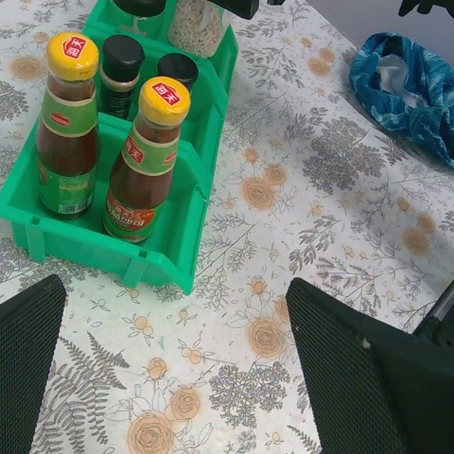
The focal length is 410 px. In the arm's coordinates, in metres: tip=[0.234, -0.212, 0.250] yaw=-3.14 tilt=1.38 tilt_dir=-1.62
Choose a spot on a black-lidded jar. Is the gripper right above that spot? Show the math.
Black-lidded jar: at (123, 52)
Going straight down, the gripper lands at: (110, 380)
Error right in the image ~ -0.025 m, after correcting for the viewing angle (in raw pixels, the point is right of the landing spot)
Error up in the image ~ 0.280 m
Image right, in the arm's axes = (cos(yaw), sin(yaw)) = (cos(-3.14), sin(-3.14)) = (-1.000, -0.002)
Image up, in the arm's axes = (-sin(yaw), cos(yaw)) = (0.002, -1.000)
Move = error right * image right + error up * image up = -0.025 * (-1.000, -0.002) + 0.280 * (0.002, -1.000) = (0.026, -0.280) m
Target = tip + move = (0.234, -0.212) + (0.026, -0.280) = (0.260, -0.492) m
Length of the move = sqrt(0.026**2 + (-0.280)**2) = 0.281 m
Lined up (within 0.02 m)? 0.281 >= 0.02, so no
